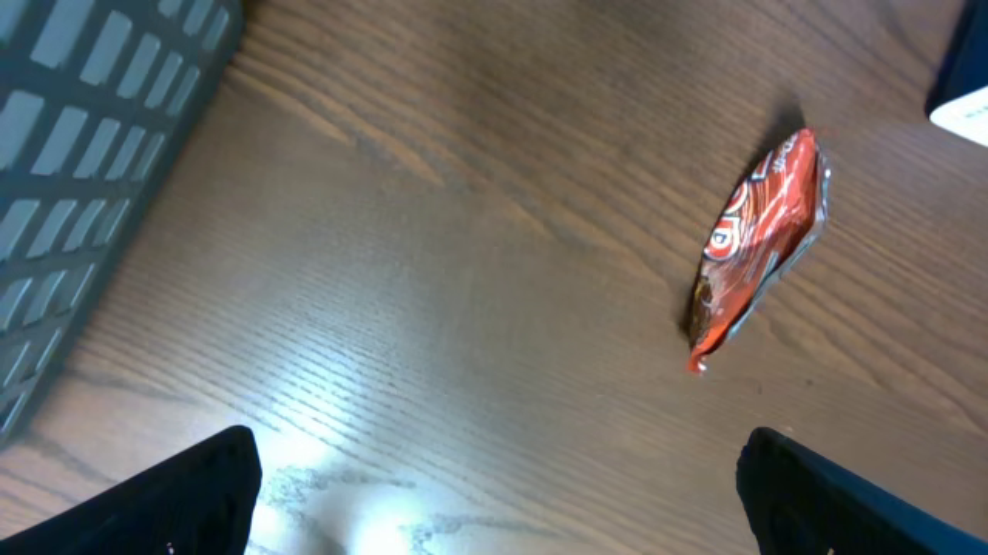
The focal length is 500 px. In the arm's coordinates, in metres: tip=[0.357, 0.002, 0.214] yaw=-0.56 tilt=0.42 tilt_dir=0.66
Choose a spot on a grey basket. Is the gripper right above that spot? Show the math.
Grey basket: at (111, 62)
Spot straight below the gripper: (442, 308)
Offset right in the image ≈ -0.124 m
Offset up in the image ≈ 0.106 m
Image right, in the arm's axes = (cos(yaw), sin(yaw)) = (cos(-0.56), sin(-0.56)) = (0.847, -0.531)
Image up, in the arm's axes = (-sin(yaw), cos(yaw)) = (0.531, 0.847)
Move = offset right × image right + offset up × image up = -0.124 × (0.847, -0.531) + 0.106 × (0.531, 0.847) = (-0.049, 0.156) m
New position = tip + move = (0.357, 0.002) + (-0.049, 0.156) = (0.308, 0.158) m
Distance to move = √((-0.049)² + 0.156²) = 0.164 m
Lined up (within 0.02 m)? 0.164 ≥ 0.02, so no
